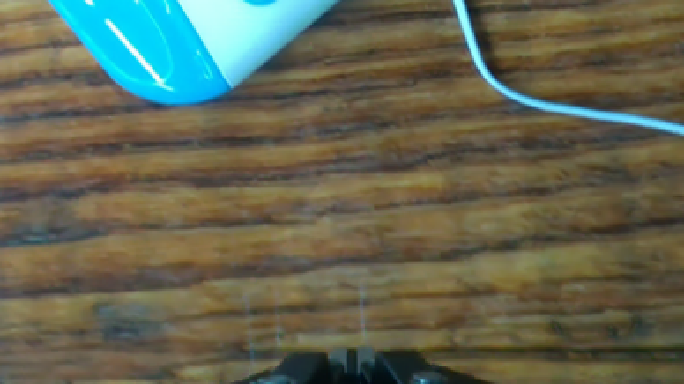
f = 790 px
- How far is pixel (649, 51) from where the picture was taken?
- 37.9 centimeters.
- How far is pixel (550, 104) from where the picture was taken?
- 38.4 centimeters.
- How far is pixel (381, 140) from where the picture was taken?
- 39.4 centimeters.
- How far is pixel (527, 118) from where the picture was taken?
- 38.7 centimeters.
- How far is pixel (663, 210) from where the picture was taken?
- 38.4 centimeters.
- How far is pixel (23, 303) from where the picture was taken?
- 41.4 centimeters.
